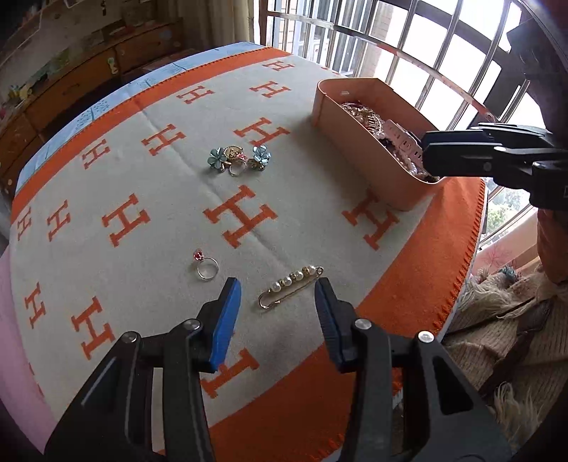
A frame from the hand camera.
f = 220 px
Depth-wise, the spot at <272, 53> or the spot at <308, 363>: which comes first? spot at <308, 363>
Depth-wise, the pearl pin seen at <287, 280> or the spot at <344, 164>: which comes first? pearl pin seen at <287, 280>
Depth-wise, the spot at <244, 338> or the spot at <153, 173>: which comes first? spot at <244, 338>
Depth-wise, the spot at <252, 166> or the spot at <168, 112>: which comes first? spot at <252, 166>
Estimate the true distance between the pearl pin seen at <287, 280> and the spot at <272, 53>. I need it in inches. Roughly is fine. Just the number. 19
I'm wondering how far the spot at <244, 338> is from the spot at <344, 164>. I need it in inches. Roughly is fine. Just the number. 7
